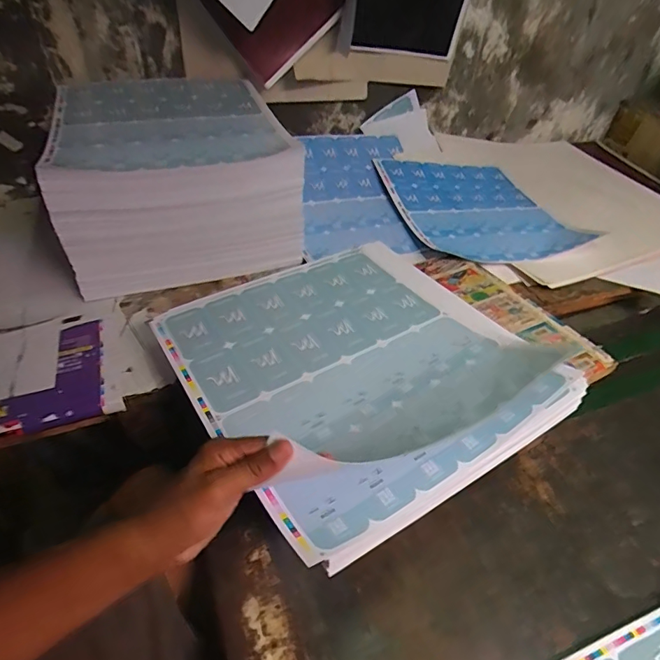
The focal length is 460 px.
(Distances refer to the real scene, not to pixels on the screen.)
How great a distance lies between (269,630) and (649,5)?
61.96 inches

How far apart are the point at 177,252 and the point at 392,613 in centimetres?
58.7

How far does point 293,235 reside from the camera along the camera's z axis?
783 millimetres

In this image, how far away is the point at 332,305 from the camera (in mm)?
638

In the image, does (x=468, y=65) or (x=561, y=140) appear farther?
(x=561, y=140)

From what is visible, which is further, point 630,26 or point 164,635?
point 630,26

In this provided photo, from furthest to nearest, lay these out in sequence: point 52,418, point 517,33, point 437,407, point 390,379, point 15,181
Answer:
point 517,33, point 15,181, point 52,418, point 390,379, point 437,407

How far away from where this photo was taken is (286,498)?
416mm

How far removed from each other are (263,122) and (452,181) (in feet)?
1.623

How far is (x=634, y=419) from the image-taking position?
2.357ft

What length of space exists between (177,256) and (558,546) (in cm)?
68.1

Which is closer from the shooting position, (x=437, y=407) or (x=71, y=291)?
(x=437, y=407)

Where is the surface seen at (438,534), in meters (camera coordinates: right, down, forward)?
(0.138, 0.259, 0.581)

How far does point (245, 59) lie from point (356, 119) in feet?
1.063

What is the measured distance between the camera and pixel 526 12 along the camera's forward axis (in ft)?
3.431

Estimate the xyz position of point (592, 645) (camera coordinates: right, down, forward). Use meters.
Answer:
(0.286, 0.343, 0.499)

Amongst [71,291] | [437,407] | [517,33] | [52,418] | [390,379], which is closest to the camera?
[437,407]

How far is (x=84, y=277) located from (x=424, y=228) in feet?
1.998

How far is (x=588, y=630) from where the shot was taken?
510 mm

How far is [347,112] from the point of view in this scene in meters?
1.060

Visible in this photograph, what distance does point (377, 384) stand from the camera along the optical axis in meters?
0.524

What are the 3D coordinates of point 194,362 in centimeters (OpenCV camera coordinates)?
(-16.4, 3.9, 55.3)

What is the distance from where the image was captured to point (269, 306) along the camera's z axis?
635mm
